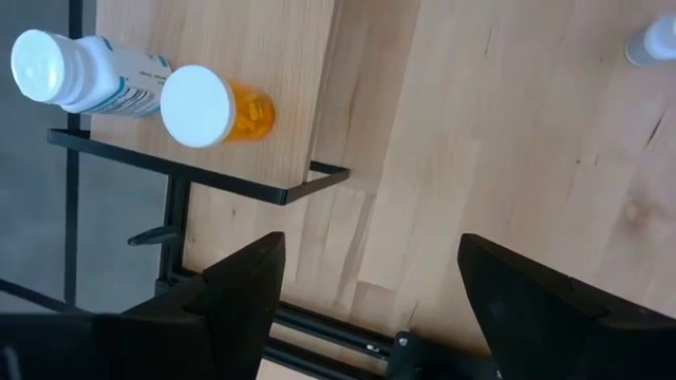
Input: Determine the distance from the orange bottle at pixel (216, 108) to the surface at (480, 51). In centimetres, please.
Output: around 28.5 centimeters
Input: In this picture, how far from the camera is the surface at (467, 189) (centimetres)?
Output: around 37.1 centimeters
Input: If you stretched a string from the surface at (416, 136) straight to the surface at (467, 189), how long would it be (centimetres)?
Output: around 8.0 centimeters
Input: distance camera the orange bottle at pixel (216, 108)
In centimetres, please.
Output: around 19.1 centimeters
